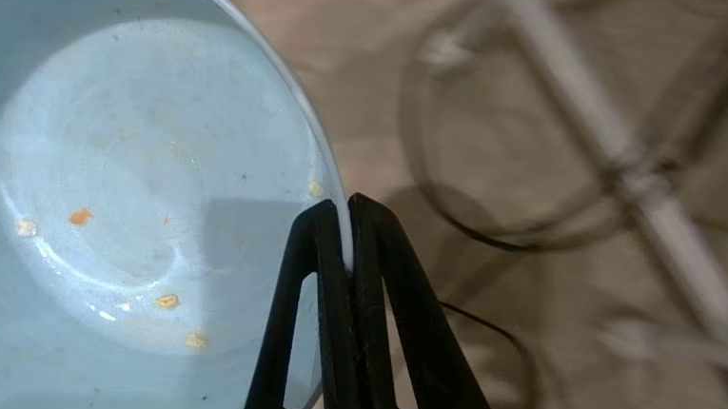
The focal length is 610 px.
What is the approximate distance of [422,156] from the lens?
65.8cm

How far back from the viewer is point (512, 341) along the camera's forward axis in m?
0.636

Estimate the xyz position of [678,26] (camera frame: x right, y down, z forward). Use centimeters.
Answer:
(32.8, -18.6, 69.8)

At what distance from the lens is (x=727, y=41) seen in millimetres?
700

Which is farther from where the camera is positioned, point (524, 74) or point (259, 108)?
point (524, 74)

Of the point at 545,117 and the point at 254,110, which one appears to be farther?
the point at 545,117

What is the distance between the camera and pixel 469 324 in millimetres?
638

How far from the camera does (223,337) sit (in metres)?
0.174

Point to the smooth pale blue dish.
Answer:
[64, 203]

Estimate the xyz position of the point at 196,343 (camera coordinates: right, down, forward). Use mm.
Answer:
(-49, 41, 175)

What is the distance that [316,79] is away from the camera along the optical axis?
26.20 inches

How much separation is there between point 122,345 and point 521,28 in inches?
17.63

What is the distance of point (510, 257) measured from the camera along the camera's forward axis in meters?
0.648

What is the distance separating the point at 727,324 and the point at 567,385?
0.185 m

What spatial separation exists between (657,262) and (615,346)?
0.349ft

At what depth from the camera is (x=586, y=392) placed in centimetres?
63.5

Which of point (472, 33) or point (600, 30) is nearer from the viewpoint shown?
point (472, 33)

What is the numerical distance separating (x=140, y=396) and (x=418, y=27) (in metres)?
0.581
